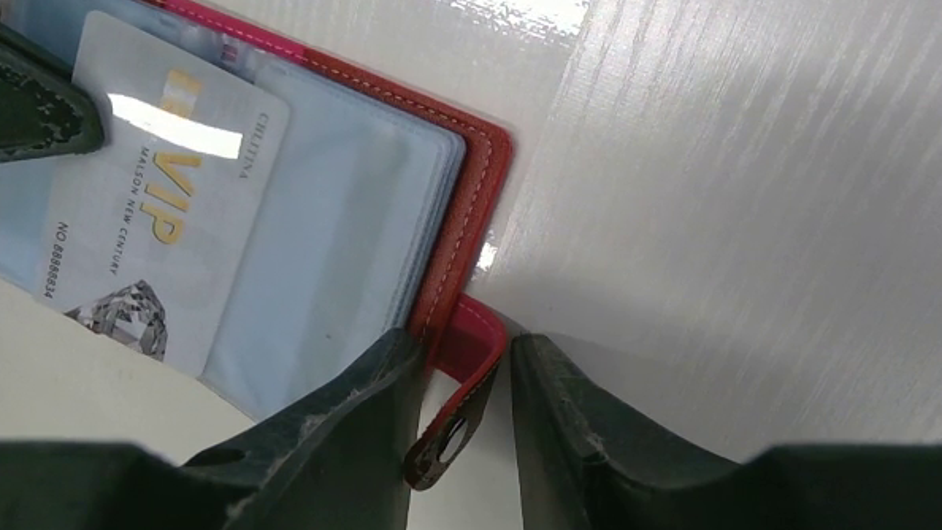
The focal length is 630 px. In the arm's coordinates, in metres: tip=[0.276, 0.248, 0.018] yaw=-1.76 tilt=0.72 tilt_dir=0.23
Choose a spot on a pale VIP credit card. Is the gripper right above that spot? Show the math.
Pale VIP credit card: pixel (151, 216)
Going straight down, the gripper lands at: (469, 343)
Offset right in the image ≈ -0.091 m
Offset up in the image ≈ 0.027 m
Image right, in the arm's axes = (cos(yaw), sin(yaw)) = (cos(-1.76), sin(-1.76)) = (-0.188, -0.982)
Image up, in the arm's axes = (-sin(yaw), cos(yaw)) = (0.982, -0.188)
Move = offset right × image right + offset up × image up = -0.091 × (-0.188, -0.982) + 0.027 × (0.982, -0.188) = (0.044, 0.084) m
Target = tip + move = (0.276, 0.248) + (0.044, 0.084) = (0.320, 0.332) m
Length of the move = √(0.044² + 0.084²) = 0.095 m
Lined up (within 0.02 m)? 0.095 ≥ 0.02, so no
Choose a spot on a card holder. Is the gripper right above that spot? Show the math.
Card holder: pixel (390, 268)
Going straight down, the gripper lands at: (469, 343)
Offset right in the image ≈ -0.018 m
Offset up in the image ≈ 0.018 m
Image right, in the arm's axes = (cos(yaw), sin(yaw)) = (cos(-1.76), sin(-1.76)) = (-0.188, -0.982)
Image up, in the arm's axes = (-sin(yaw), cos(yaw)) = (0.982, -0.188)
Move = offset right × image right + offset up × image up = -0.018 × (-0.188, -0.982) + 0.018 × (0.982, -0.188) = (0.021, 0.014) m
Target = tip + move = (0.276, 0.248) + (0.021, 0.014) = (0.297, 0.262) m
Length of the move = √(0.021² + 0.014²) = 0.025 m
Lined up (within 0.02 m)? 0.025 ≥ 0.02, so no
